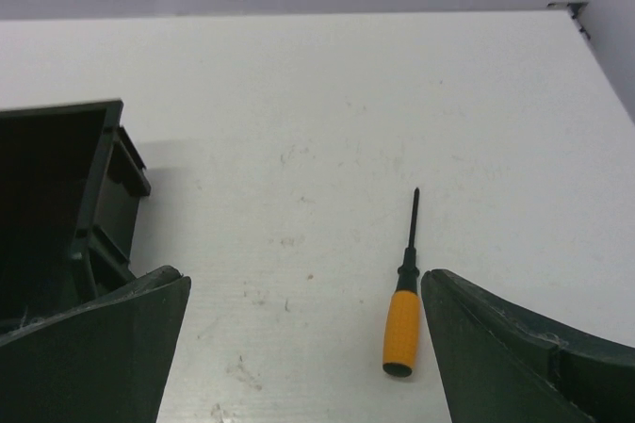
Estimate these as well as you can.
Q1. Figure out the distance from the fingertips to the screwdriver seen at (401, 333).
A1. 139 millimetres from the fingertips.

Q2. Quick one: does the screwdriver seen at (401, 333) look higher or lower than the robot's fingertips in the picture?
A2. The screwdriver seen at (401, 333) is lower in the picture.

